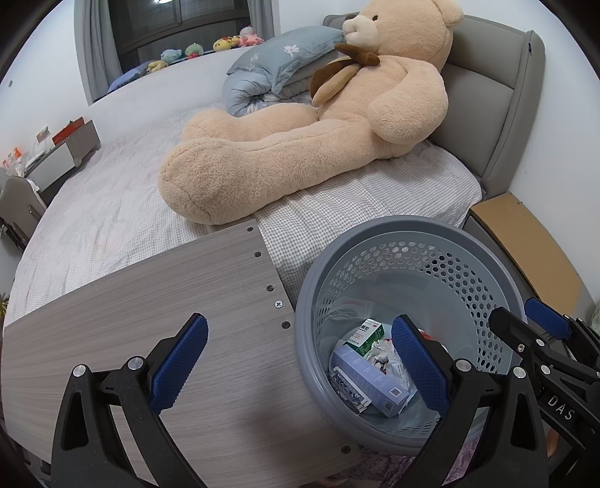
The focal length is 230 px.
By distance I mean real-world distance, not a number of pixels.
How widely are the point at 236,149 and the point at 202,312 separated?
30.3 cm

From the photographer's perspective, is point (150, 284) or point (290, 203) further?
point (290, 203)

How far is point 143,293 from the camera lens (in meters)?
0.24

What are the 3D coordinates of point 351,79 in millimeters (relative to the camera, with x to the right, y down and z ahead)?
(160, -535, 555)

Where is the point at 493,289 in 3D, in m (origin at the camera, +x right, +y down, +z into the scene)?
(0.245, 0.048, 0.213)

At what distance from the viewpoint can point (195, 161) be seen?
1.066 ft

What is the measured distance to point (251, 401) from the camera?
16.9 cm

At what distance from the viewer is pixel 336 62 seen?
21.74 inches

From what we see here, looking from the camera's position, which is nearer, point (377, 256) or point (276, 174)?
point (377, 256)

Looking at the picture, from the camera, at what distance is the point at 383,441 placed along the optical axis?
118mm

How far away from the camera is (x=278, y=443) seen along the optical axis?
0.469 ft

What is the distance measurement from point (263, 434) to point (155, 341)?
15.1cm

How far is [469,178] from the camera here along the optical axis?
1.861 feet

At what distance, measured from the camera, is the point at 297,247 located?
434 millimetres

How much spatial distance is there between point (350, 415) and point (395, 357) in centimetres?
23.3

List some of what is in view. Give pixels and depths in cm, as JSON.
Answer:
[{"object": "desk", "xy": [149, 319], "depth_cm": 22.0}]

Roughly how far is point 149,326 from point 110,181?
0.87 m

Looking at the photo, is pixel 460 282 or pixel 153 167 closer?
pixel 460 282
